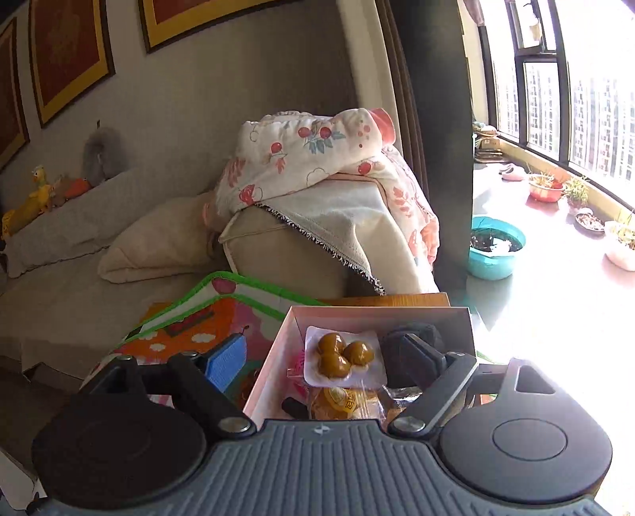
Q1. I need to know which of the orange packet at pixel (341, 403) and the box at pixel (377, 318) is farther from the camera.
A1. box

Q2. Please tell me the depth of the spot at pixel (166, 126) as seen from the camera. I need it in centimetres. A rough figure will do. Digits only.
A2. 106

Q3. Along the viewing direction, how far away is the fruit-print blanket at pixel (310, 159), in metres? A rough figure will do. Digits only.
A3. 0.43

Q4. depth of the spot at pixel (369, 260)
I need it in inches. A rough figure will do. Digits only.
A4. 15

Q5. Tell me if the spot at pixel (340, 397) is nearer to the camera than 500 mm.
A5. yes

